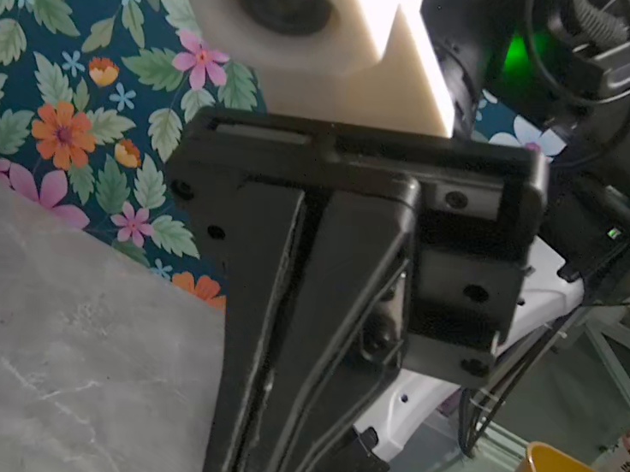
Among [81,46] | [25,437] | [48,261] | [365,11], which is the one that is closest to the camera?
[365,11]

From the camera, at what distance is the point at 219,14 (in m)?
0.104

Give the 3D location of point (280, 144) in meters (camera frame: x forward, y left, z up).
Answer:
(0.161, 0.011, 0.024)

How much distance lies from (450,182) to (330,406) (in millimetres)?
64

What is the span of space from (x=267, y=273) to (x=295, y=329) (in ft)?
0.053

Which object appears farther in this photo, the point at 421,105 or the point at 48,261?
the point at 48,261

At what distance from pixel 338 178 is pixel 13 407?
17.45 inches

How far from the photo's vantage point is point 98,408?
51.8cm

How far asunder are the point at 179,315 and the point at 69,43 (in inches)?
13.54

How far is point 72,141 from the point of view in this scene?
28.65 inches

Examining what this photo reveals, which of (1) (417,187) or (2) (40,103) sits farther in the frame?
(2) (40,103)

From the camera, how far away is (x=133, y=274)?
2.262 ft

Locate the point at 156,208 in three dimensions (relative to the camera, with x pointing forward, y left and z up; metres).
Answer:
(0.761, 0.222, 0.036)

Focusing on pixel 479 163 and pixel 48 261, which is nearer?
pixel 479 163

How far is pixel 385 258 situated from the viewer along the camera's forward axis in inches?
5.48

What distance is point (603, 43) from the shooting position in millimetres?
241

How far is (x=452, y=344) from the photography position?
175 millimetres

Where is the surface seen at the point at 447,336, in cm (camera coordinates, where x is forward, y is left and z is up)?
(17.5, -3.7, -2.7)

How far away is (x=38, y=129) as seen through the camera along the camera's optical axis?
72.2cm

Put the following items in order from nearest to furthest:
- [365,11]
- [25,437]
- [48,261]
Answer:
[365,11] → [25,437] → [48,261]

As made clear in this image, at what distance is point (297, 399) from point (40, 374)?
1.521 ft

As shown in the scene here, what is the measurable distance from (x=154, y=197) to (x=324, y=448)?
0.649 metres

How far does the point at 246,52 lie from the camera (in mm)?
114
